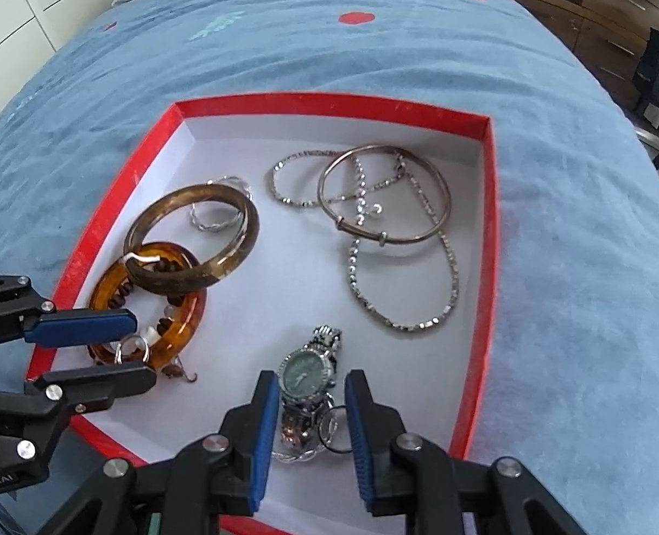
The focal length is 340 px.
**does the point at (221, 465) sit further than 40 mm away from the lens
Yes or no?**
yes

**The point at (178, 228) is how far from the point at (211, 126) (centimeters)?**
approx. 7.9 cm

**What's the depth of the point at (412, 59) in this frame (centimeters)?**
approx. 24.5 cm

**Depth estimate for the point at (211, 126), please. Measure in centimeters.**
approx. 20.8 cm

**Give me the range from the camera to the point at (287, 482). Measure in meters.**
approx. 0.116 m

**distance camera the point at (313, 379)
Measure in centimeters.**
approx. 12.7 cm

